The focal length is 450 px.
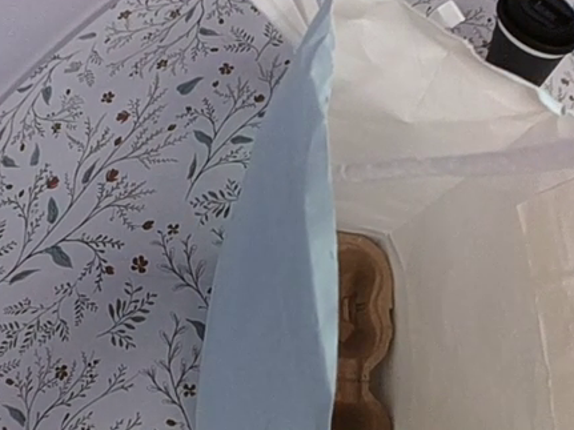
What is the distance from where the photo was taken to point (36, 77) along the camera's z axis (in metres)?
0.519

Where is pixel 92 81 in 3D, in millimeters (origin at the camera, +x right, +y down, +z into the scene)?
(-237, -162, 504)

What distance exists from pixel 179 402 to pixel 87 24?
498mm

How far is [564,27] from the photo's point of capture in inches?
13.65

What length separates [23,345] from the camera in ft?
1.250

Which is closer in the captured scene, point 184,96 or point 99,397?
point 99,397

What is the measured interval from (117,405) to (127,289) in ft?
0.346

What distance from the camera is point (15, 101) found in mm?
506

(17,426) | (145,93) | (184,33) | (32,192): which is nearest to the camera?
(17,426)

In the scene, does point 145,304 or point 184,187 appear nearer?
point 145,304

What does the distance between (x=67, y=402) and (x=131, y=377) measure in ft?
0.233

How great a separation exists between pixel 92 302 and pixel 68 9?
0.408m

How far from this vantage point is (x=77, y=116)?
0.484m

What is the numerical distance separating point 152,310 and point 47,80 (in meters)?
0.344

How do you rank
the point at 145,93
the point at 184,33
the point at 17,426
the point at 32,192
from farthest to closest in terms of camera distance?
the point at 184,33
the point at 145,93
the point at 32,192
the point at 17,426

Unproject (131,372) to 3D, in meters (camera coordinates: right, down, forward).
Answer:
(-0.138, 0.136, 0.367)

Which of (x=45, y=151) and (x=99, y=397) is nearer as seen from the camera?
(x=99, y=397)

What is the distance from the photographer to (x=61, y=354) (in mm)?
376

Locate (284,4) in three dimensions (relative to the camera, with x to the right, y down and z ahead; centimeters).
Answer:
(-0.3, -14.5, 29.0)

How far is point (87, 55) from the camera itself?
52.4cm

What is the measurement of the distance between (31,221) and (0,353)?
141 millimetres

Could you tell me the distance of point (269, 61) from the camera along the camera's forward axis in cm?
49.3

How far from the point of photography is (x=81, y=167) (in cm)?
45.5
